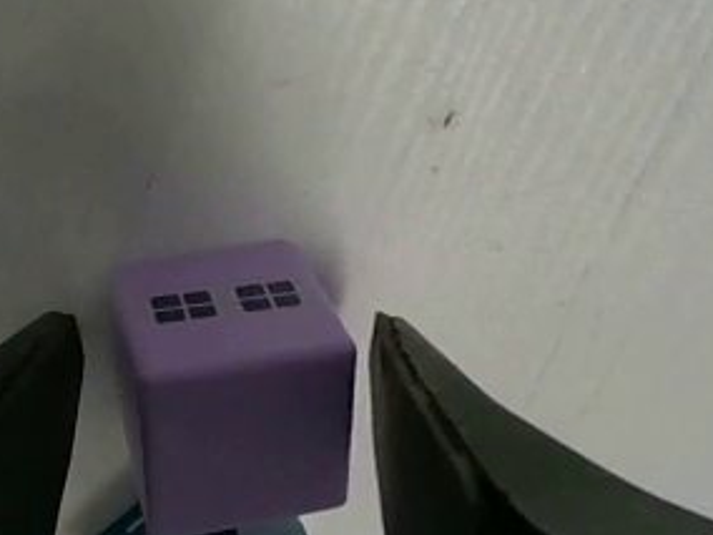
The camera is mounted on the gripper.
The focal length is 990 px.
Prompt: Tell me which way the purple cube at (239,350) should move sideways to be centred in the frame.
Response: right

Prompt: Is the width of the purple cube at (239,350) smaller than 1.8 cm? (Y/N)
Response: N

